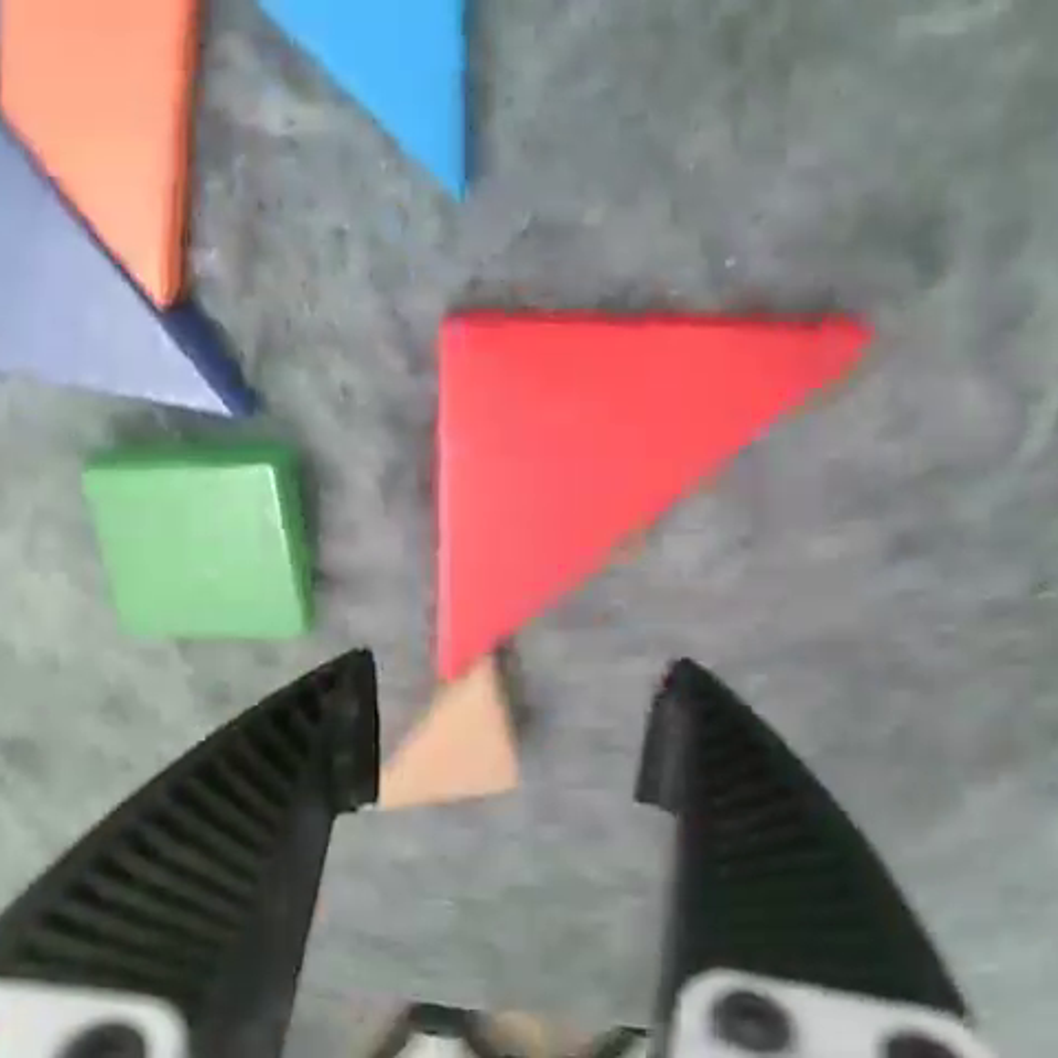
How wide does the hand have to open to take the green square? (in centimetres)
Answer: Best guess: 3.6 centimeters.
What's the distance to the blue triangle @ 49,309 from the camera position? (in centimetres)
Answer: 15.7 centimeters from the camera.
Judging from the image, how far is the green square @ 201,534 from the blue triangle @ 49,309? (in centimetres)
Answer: approx 4.3 centimeters
